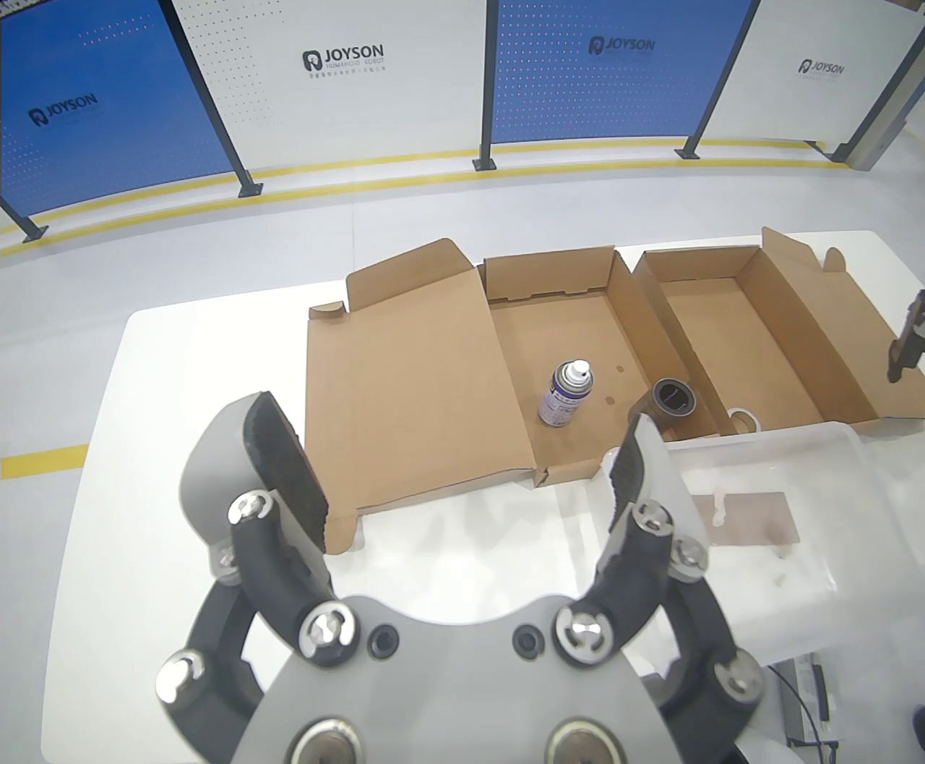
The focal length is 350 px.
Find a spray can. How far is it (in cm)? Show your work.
Pixel: (564, 394)
Endpoints: (550, 386), (583, 400)
Size in pixels = sqrt((583 - 550)**2 + (400 - 386)**2) = 36 px
Physical size ~ 3.8 cm
Distance = focal length * physical size / size in pixels = 350 * 3.8 / 36 = 36.9 cm
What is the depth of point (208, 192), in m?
2.012
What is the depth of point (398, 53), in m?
1.653
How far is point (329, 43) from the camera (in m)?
1.571
